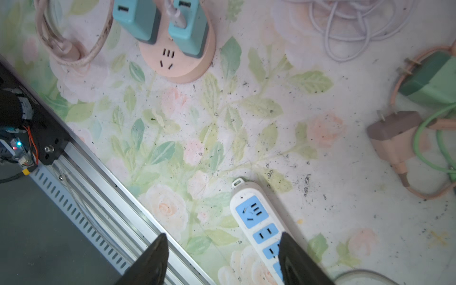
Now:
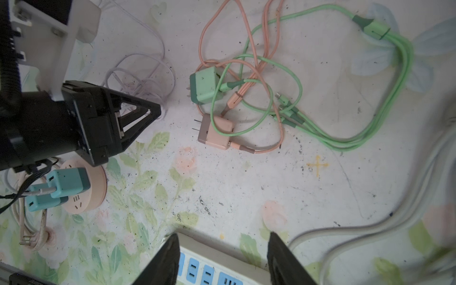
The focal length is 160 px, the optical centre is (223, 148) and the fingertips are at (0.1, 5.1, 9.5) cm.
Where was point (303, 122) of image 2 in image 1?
out of view
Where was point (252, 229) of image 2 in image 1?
[333, 237]
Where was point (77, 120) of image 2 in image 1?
out of view
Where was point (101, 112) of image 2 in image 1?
out of view
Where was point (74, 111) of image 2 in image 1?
out of view
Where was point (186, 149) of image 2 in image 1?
[336, 118]
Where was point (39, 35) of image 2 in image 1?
out of view
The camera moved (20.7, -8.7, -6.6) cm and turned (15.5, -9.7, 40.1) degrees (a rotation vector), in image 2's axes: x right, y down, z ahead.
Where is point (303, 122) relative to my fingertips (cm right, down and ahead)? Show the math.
Match in image 1: out of view, so can't triangulate
Estimated depth ≈ 21.3 cm
Right of the camera ≈ 10.6 cm
Down from the camera ≈ -3.3 cm
From the fingertips = (right, down, depth) − fingertips = (10.6, -3.3, 21.3) − (0.1, 5.1, 9.5) = (10.5, -8.4, 11.8) cm
Between the fingers? no
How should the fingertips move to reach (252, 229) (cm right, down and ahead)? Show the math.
Match in image 1: (333, 237)
Lens distortion: small
Without the rotation = (333, 237) rotated by (-15.5, 9.7, -40.1) degrees = (461, 179)
Parallax in x = 461 − 252 = 209 px
Pixels from centre = 461 − 223 = 238 px
Depth = (focal length × move right − pixels from centre × move ahead) ÷ parallax = (160 × 20.7 − 238 × (-6.6)) ÷ 209 = (3312 − (-1570.8)) ÷ 209 = 4882.8 ÷ 209 = 23.4 cm
Right of the camera ≈ 4.2 cm
Down from the camera ≈ 11.0 cm
From the fingertips = (right, down, depth) − fingertips = (4.2, 11.0, 23.4) − (0.1, 5.1, 9.5) = (4.1, 5.9, 13.9) cm
Between the fingers? no
